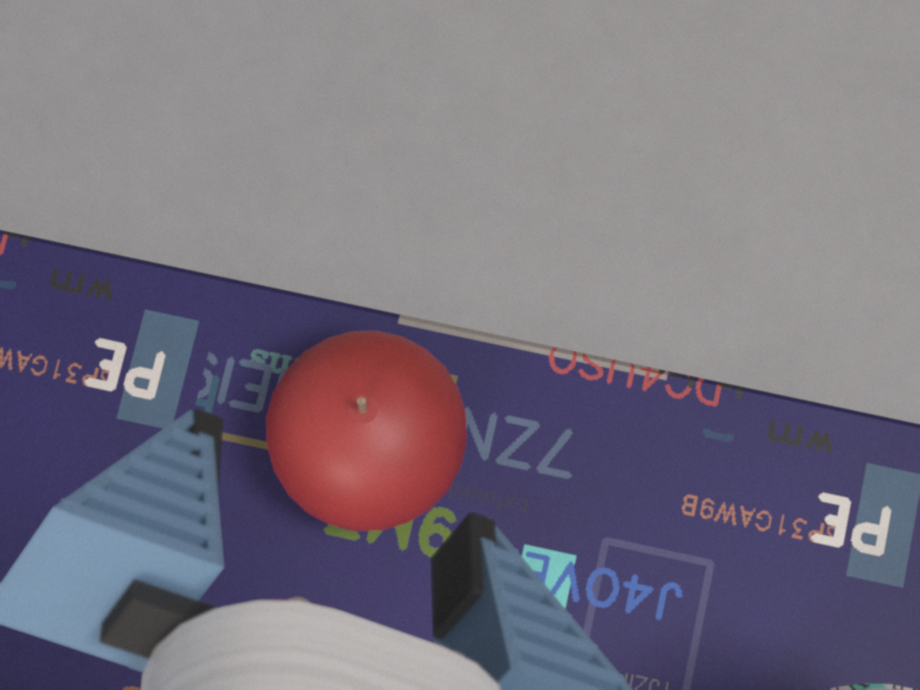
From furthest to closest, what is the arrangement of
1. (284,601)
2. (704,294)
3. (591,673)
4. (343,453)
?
1. (704,294)
2. (343,453)
3. (591,673)
4. (284,601)

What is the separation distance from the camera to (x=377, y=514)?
744mm

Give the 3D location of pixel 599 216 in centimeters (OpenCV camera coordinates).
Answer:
(10.1, -9.3, 178.7)

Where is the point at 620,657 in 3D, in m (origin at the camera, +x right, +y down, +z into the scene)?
(0.050, 0.098, 0.773)

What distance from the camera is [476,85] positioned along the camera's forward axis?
71.38 inches

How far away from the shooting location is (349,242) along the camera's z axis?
5.848ft

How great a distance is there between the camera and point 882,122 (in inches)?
71.05

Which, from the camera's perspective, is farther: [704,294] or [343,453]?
[704,294]

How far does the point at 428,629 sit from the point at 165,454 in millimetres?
298

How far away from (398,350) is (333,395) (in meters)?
0.025

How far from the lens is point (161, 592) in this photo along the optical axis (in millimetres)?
470

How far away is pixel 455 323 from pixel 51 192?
0.310 m

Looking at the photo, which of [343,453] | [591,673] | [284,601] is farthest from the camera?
[343,453]

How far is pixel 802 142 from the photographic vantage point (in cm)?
180.1

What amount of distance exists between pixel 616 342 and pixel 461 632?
4.106ft

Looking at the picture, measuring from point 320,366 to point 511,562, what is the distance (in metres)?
0.228

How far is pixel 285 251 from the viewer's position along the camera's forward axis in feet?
5.844

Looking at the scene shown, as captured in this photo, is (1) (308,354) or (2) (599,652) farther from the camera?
(1) (308,354)

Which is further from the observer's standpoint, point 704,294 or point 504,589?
point 704,294

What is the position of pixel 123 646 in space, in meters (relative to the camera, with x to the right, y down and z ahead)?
(-0.065, 0.058, 0.474)

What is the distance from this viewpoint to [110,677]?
2.532 ft

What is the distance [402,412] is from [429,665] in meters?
0.272

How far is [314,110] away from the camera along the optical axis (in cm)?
180.9
